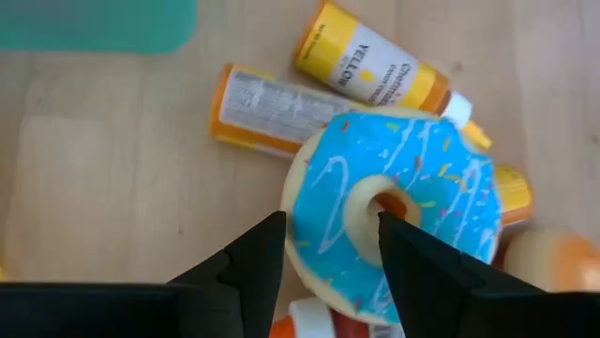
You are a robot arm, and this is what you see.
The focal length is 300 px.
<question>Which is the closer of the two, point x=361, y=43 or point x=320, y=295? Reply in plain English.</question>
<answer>Out of point x=361, y=43 and point x=320, y=295, closest to the camera is point x=320, y=295.</answer>
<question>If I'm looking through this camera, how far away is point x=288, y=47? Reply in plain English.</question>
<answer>Along the camera's viewing axis, point x=288, y=47 is 6.8 inches out.</answer>
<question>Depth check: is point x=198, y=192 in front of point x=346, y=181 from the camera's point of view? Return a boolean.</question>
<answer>false</answer>
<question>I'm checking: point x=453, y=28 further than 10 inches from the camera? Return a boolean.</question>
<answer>false</answer>
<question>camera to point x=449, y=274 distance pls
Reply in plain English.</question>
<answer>The range from the camera to point x=449, y=274 is 2.5 inches.</answer>
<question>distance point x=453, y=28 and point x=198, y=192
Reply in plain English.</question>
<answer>The straight-line distance between point x=453, y=28 and point x=198, y=192 is 7.7 inches.</answer>
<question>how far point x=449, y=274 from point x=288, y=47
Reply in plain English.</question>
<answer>From point x=449, y=274 to point x=288, y=47 it is 5.8 inches.</answer>
